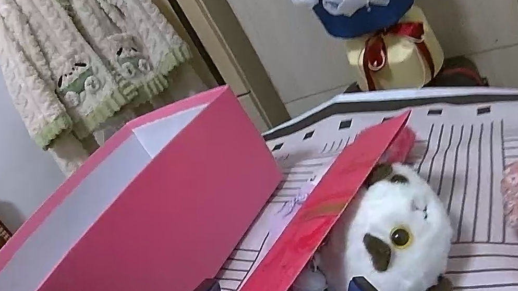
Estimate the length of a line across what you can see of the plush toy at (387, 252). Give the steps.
Actual size ≈ 6.0 cm
Endpoints: (338, 219), (434, 285)
Size in pixels = √((434 - 338)² + (285 - 219)²) = 116 px
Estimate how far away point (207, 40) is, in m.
1.19
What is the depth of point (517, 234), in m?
0.21
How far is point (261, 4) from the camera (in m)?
0.93
